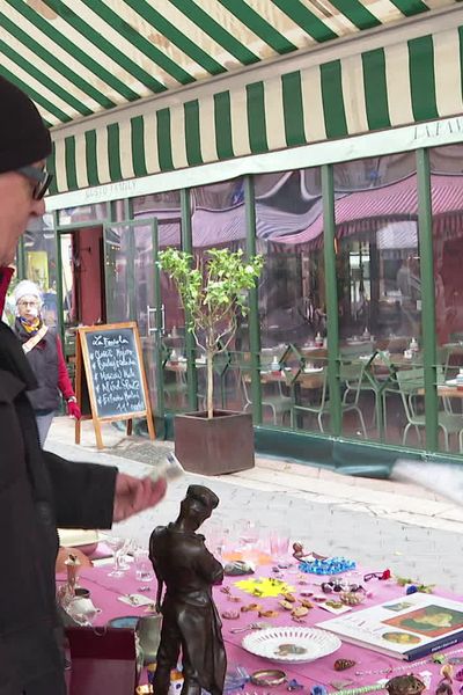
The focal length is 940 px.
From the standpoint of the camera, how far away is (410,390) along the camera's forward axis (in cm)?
730

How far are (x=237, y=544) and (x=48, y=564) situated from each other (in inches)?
71.7

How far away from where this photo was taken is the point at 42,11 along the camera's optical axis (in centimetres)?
569

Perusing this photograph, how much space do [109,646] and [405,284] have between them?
586cm

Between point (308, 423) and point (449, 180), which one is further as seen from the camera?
point (308, 423)

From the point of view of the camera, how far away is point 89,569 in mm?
2971

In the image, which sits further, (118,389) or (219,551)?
(118,389)

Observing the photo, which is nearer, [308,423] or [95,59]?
[95,59]

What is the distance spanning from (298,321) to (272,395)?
0.73 meters

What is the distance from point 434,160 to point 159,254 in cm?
260

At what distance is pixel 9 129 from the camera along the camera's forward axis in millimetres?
1317

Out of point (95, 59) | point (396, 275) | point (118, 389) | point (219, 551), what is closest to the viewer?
point (219, 551)

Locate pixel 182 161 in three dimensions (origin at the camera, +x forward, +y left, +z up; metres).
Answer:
(5.79, 0.30, 1.14)

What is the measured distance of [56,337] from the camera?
696 centimetres

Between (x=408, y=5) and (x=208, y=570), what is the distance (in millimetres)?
3497

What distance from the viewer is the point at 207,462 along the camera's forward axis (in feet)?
25.2

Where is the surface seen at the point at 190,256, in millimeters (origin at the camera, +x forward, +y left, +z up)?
(8203, 357, 790)

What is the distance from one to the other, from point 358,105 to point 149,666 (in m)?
3.10

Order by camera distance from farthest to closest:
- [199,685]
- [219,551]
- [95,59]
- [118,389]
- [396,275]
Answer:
[118,389]
[396,275]
[95,59]
[219,551]
[199,685]

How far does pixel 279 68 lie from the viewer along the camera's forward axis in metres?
5.10

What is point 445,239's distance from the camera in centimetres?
707

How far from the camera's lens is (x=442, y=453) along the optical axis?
7027mm

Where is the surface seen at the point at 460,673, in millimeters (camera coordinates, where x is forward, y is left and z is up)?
(2037, -494, -704)
